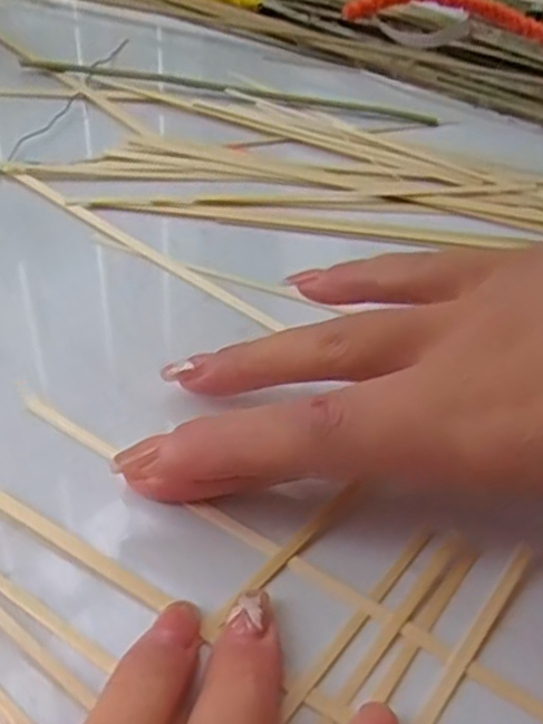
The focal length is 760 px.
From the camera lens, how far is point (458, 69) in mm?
379

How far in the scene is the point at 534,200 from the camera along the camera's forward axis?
11.50 inches

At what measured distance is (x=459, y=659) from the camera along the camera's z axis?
15.3 cm

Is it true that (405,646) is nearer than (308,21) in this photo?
Yes

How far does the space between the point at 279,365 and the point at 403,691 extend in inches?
3.14

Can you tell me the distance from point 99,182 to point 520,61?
0.22 meters

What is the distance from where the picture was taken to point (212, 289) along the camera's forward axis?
0.24m

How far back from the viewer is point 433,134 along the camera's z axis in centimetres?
33.3

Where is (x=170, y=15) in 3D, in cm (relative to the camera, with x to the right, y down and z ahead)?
(-5.2, -17.7, 40.3)

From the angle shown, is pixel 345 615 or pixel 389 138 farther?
pixel 389 138

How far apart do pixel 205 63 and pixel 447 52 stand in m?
0.12

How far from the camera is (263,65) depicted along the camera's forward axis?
37.7cm

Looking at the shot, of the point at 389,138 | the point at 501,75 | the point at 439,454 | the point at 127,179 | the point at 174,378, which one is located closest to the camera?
the point at 439,454

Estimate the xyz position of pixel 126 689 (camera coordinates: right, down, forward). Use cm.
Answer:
(-2.5, 5.6, 12.9)

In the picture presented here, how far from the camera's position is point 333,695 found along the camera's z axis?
14.7 cm

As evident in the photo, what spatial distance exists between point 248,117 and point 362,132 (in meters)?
0.05

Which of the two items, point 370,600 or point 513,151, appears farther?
point 513,151

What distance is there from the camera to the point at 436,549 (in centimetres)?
17.3

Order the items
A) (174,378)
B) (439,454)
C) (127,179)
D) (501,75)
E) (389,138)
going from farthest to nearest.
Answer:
(501,75) > (389,138) > (127,179) > (174,378) > (439,454)

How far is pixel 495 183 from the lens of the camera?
30.0 centimetres

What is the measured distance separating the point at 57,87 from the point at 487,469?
268mm

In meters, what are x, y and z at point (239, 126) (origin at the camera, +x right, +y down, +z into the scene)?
(-0.013, -0.097, 0.321)

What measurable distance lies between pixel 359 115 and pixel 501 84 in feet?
0.27
